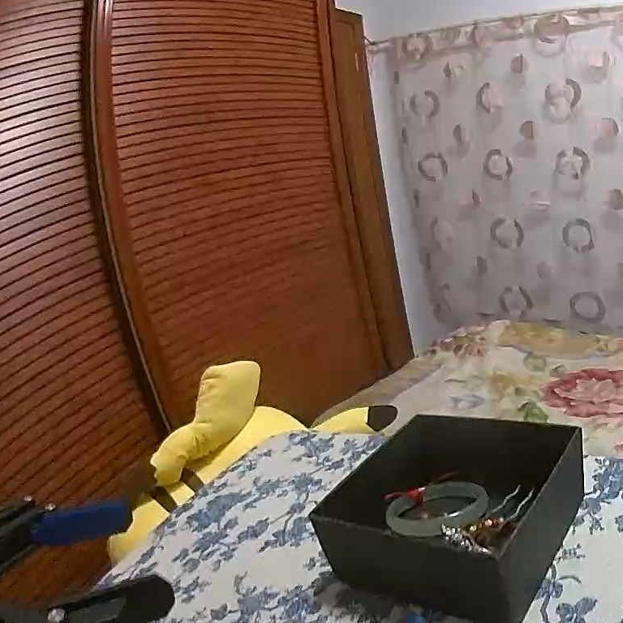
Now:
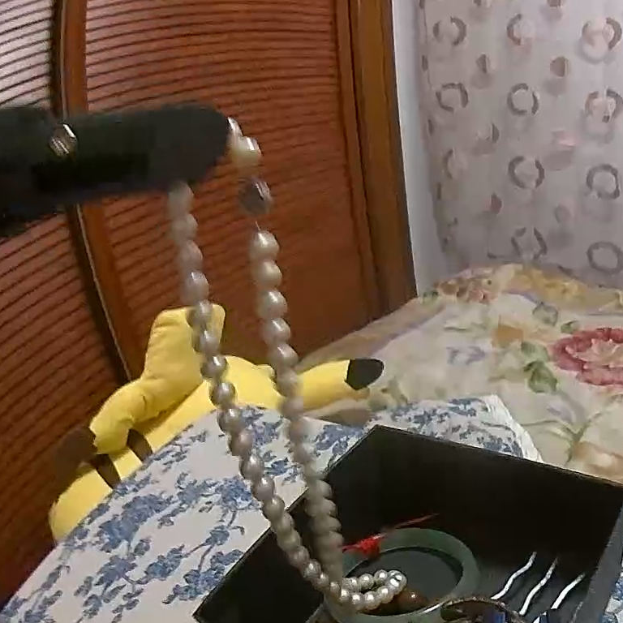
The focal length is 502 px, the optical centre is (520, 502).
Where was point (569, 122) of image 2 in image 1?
[542, 182]
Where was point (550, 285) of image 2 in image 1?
[537, 336]
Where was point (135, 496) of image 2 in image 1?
[217, 495]
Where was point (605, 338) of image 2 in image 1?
[589, 378]
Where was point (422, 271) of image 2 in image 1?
[418, 337]
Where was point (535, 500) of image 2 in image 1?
[522, 446]
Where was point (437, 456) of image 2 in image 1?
[458, 428]
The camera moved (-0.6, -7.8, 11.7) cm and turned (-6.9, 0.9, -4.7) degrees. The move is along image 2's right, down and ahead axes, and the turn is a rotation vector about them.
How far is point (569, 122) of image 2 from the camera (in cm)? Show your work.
Match in image 1: (542, 182)
Lens distortion: too large to triangulate
Depth by eye ≈ 151.3 cm
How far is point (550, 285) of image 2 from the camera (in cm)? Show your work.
Match in image 1: (537, 336)
Lens distortion: too large to triangulate
Depth by eye ≈ 126.5 cm
